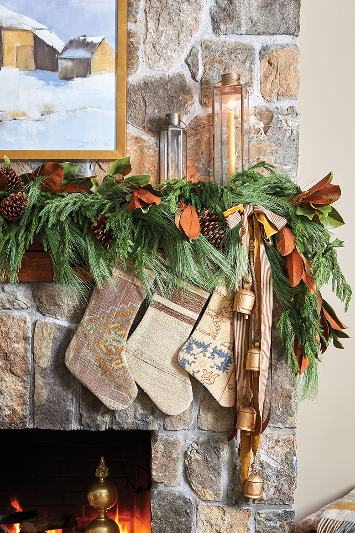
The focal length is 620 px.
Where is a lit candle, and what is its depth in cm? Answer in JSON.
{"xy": [231, 143], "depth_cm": 205.7}
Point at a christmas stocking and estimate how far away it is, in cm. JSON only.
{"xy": [107, 340], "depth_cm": 200.9}
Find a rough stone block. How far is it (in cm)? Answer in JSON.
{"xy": [53, 377], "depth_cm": 204.7}
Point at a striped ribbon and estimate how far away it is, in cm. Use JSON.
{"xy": [263, 293], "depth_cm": 196.1}
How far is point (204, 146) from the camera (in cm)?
223.9
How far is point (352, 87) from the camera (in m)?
2.53
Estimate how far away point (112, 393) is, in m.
2.01
